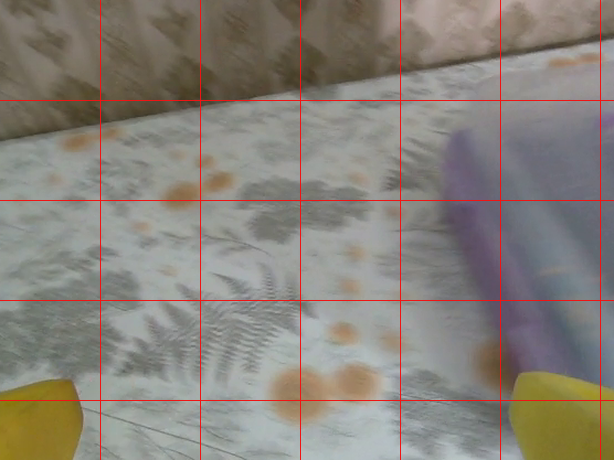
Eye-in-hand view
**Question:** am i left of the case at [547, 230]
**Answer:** Yep

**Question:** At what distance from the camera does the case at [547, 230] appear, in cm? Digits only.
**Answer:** 26.0

